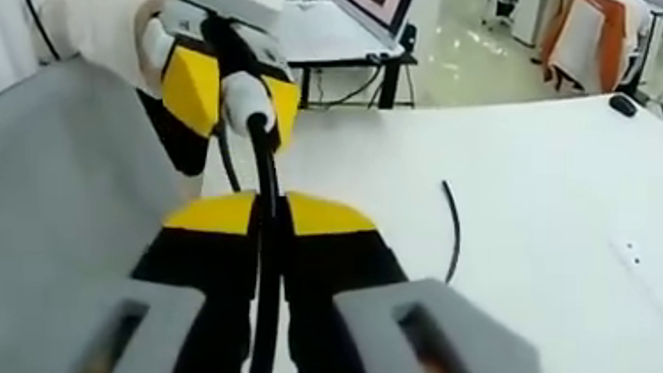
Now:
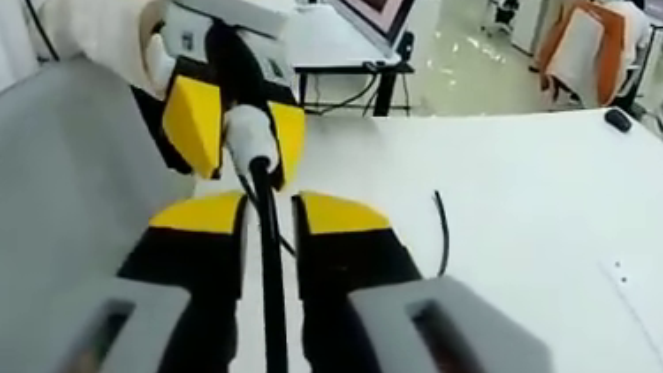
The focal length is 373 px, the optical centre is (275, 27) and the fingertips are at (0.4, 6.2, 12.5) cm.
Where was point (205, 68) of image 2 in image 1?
[203, 44]
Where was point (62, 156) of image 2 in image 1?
[66, 156]
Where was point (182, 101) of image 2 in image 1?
[182, 68]
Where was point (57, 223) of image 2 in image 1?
[63, 224]
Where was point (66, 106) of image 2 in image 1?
[69, 106]
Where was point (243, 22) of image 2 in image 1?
[237, 15]
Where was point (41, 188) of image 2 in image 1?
[45, 188]
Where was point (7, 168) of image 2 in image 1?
[10, 168]
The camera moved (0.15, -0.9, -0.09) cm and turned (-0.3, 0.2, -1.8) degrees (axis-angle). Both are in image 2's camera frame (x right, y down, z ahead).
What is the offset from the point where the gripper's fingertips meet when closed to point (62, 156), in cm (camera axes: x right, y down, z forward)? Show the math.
In image 1: (66, 156)
Lens distortion: too large to triangulate
Depth ≈ 27.8 cm
Right of the camera ≈ -18.8 cm
Down from the camera ≈ 11.4 cm
From the fingertips = (right, down, depth) − fingertips = (-18.8, 11.4, 27.8) − (0.4, 6.2, 12.5) = (-19.2, 5.2, 15.3) cm
Would closing now pinch that exact spot? no
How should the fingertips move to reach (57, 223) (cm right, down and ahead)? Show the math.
In image 1: (63, 224)
Lens distortion: too large to triangulate
Depth ≈ 24.5 cm
Right of the camera ≈ -18.5 cm
Down from the camera ≈ 16.7 cm
From the fingertips = (right, down, depth) − fingertips = (-18.5, 16.7, 24.5) − (0.4, 6.2, 12.5) = (-18.9, 10.5, 12.0) cm
Would closing now pinch that exact spot? no
